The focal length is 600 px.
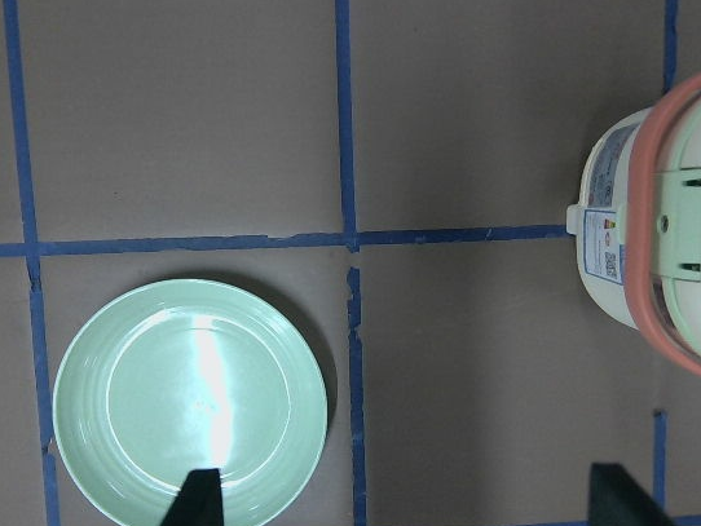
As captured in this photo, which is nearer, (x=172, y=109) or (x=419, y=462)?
(x=172, y=109)

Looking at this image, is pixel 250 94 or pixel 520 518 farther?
pixel 520 518

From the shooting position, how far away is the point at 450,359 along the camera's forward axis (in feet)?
1.54

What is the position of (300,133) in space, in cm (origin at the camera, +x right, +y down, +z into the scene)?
(-3.7, -9.8, 45.1)

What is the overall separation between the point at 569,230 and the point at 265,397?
0.876 feet

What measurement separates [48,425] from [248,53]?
1.074ft

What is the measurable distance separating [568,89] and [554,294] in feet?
0.51

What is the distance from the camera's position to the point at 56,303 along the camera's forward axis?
461 millimetres

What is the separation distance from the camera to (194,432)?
0.47 meters

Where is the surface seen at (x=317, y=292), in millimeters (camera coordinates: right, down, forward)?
(-26, 23, 464)

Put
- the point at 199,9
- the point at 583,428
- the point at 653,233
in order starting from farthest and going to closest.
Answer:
1. the point at 583,428
2. the point at 199,9
3. the point at 653,233

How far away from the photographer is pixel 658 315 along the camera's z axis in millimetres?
323

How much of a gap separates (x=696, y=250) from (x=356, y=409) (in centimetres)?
27.3

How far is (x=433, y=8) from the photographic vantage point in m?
0.44

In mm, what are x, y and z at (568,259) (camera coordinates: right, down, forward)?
(169, -3, 463)

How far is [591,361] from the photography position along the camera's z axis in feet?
1.55

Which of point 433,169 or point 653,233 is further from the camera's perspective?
point 433,169

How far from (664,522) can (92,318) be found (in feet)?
1.36

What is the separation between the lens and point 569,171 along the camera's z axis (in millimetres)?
457

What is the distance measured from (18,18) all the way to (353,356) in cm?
35.4

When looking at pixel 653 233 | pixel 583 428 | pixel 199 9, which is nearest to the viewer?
pixel 653 233

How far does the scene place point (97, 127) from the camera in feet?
1.47

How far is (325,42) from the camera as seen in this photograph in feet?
1.46
